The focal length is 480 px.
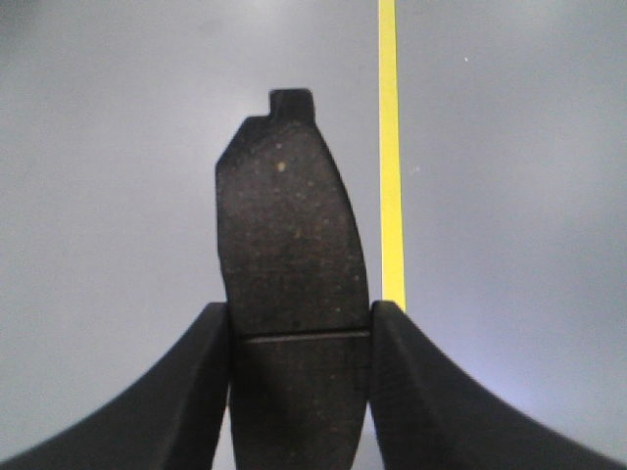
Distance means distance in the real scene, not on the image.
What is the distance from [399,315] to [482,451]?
0.046 m

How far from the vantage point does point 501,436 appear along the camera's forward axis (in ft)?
0.210

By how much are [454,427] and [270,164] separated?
0.068 metres

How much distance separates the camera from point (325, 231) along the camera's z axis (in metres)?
0.112

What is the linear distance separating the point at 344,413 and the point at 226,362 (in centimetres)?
3.1

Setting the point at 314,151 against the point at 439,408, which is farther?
the point at 314,151

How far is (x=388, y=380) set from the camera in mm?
97

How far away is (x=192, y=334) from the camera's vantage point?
3.89 inches

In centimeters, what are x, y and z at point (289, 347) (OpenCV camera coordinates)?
(-0.3, 3.0, 11.0)

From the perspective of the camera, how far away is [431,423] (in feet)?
0.229

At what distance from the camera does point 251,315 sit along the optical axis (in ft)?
0.359

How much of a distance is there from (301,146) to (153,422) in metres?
0.067

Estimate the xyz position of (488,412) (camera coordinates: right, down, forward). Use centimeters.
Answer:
(2.7, 2.9, 7.1)

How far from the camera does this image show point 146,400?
0.075m

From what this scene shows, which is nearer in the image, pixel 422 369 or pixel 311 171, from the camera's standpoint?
pixel 422 369

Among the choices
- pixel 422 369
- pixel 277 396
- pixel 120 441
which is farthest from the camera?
pixel 277 396

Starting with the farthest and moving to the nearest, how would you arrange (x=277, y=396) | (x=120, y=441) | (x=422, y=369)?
(x=277, y=396) → (x=422, y=369) → (x=120, y=441)

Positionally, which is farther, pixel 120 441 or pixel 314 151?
pixel 314 151

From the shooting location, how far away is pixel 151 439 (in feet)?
0.211

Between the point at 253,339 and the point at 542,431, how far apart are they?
6.1cm

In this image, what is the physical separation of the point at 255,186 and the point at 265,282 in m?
0.022

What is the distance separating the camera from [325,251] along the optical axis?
0.364ft

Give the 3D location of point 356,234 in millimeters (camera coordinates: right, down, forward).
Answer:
(12, 5, 112)
